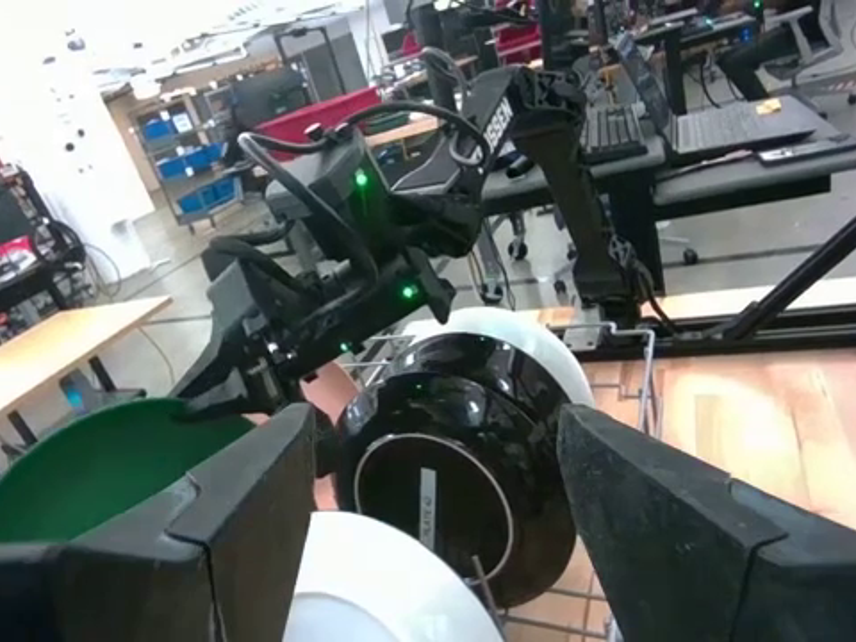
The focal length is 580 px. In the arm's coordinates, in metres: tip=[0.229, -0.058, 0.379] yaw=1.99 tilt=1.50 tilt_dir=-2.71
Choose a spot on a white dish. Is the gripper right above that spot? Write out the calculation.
White dish: at (378, 591)
Spot straight below the gripper: below the picture
Error right in the picture ~ -0.065 m
Error up in the picture ~ 0.142 m
Picture right, in the arm's axes = (cos(yaw), sin(yaw)) = (cos(1.99), sin(1.99)) = (-0.407, 0.913)
Picture up, in the arm's axes = (-sin(yaw), cos(yaw)) = (-0.913, -0.407)
Move = error right * picture right + error up * picture up = -0.065 * (-0.407, 0.913) + 0.142 * (-0.913, -0.407) = (-0.103, -0.117) m
Goal = tip + move = (0.229, -0.058) + (-0.103, -0.117) = (0.126, -0.175) m
Length of the move = sqrt((-0.103)**2 + (-0.117)**2) = 0.156 m
Lined up (within 0.02 m)? 0.156 >= 0.02, so no
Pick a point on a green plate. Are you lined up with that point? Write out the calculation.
Green plate: at (118, 455)
Spot straight below the gripper: below the picture
Error right in the picture ~ -0.235 m
Error up in the picture ~ 0.234 m
Picture right, in the arm's axes = (cos(yaw), sin(yaw)) = (cos(1.99), sin(1.99)) = (-0.407, 0.913)
Picture up, in the arm's axes = (-sin(yaw), cos(yaw)) = (-0.913, -0.407)
Move = error right * picture right + error up * picture up = -0.235 * (-0.407, 0.913) + 0.234 * (-0.913, -0.407) = (-0.118, -0.310) m
Goal = tip + move = (0.229, -0.058) + (-0.118, -0.310) = (0.111, -0.368) m
Length of the move = sqrt((-0.118)**2 + (-0.310)**2) = 0.332 m
Lined up (within 0.02 m)? 0.332 >= 0.02, so no
